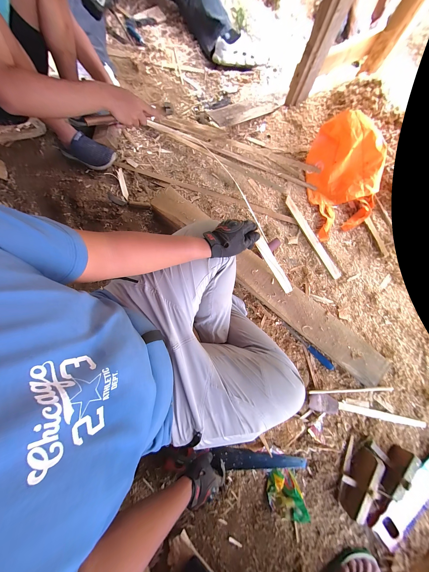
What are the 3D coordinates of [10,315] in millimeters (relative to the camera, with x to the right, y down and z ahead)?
(-189, 28, 168)

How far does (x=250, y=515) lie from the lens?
0.589 metres

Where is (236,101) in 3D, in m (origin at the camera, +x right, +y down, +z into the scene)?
(0.113, -0.934, 0.921)

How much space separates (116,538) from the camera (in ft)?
1.047

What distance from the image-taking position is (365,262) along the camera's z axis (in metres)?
0.793

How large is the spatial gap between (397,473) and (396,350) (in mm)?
385

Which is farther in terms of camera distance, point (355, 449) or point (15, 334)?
point (355, 449)

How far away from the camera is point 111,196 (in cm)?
80.6

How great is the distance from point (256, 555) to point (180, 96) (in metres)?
1.842

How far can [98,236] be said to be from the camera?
0.357 m

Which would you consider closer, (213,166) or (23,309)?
(23,309)

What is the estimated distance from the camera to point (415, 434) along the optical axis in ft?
2.082

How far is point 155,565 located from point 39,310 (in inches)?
33.86

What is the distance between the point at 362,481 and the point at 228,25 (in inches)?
78.71

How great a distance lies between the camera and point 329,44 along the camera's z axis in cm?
72.0

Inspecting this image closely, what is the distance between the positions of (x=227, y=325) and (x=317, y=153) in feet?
2.796

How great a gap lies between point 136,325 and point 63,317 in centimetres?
16.9

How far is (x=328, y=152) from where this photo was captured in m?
0.773

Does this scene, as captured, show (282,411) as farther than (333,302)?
No

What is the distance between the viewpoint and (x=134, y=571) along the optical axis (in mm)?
300

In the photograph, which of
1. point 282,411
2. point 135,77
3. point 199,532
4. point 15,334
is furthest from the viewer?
point 135,77

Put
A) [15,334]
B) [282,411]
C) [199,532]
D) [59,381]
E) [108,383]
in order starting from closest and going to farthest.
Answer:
[15,334] < [59,381] < [108,383] < [282,411] < [199,532]

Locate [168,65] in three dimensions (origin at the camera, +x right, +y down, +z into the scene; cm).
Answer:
(-23.7, -114.0, 94.1)
